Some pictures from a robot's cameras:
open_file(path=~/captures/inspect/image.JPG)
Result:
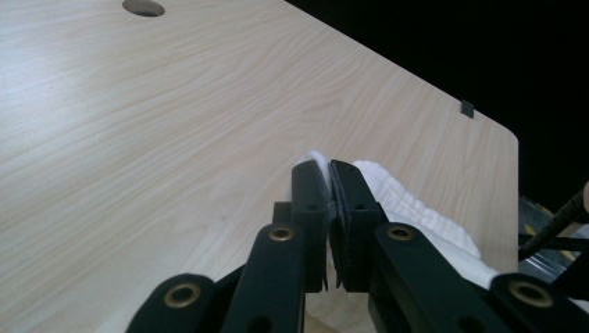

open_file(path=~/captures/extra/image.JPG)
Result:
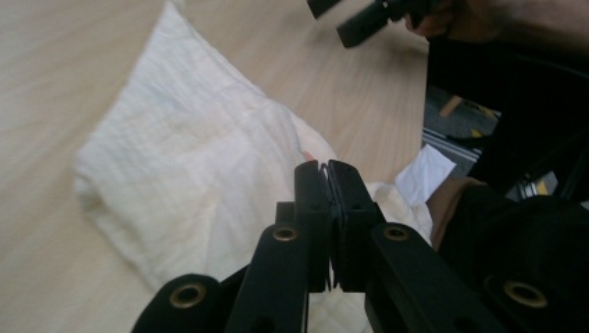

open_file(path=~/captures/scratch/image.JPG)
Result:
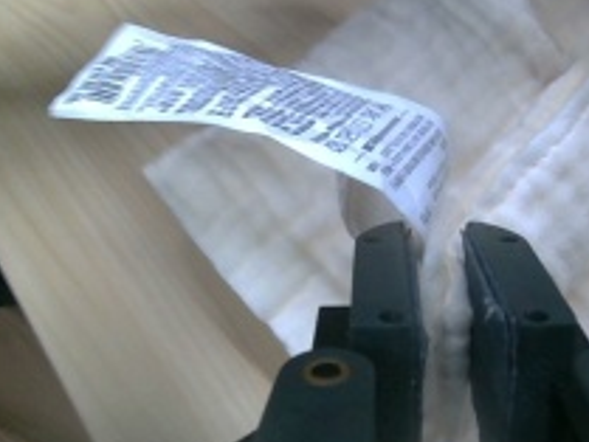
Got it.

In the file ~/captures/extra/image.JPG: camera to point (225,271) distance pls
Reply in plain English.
Its depth is about 0.150 m.
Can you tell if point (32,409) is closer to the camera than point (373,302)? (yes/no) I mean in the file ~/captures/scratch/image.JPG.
no
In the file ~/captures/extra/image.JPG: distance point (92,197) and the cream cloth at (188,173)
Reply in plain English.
Just about 0.051 m.
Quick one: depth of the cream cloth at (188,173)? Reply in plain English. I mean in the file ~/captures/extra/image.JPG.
The camera is 0.182 m from the cream cloth at (188,173).
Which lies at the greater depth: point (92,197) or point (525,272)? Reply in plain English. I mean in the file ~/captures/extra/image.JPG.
Point (525,272) is further away.
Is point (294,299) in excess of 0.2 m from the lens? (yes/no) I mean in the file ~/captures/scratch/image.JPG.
no
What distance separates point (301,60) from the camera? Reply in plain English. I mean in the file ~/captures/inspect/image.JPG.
Roughly 0.415 m from the viewpoint.
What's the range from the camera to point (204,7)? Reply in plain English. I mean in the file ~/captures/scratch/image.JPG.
Point (204,7) sits about 0.241 m away.
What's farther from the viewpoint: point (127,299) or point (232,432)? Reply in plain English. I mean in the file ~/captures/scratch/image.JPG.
Point (127,299) lies farther out.
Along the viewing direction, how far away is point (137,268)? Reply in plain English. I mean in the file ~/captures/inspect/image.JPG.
Approximately 0.184 m.
